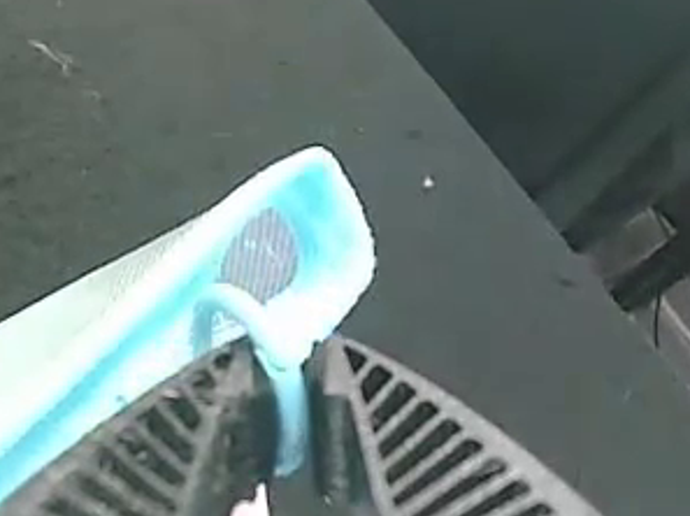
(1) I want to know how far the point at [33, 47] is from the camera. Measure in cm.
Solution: 45.3 cm
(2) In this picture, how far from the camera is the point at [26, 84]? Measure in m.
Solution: 0.440 m
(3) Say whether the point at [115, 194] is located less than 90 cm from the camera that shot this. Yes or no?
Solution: yes
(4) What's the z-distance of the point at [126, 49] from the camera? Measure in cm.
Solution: 47.4 cm
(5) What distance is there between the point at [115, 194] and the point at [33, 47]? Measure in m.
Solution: 0.081 m
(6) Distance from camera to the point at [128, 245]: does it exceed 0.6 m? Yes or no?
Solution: no
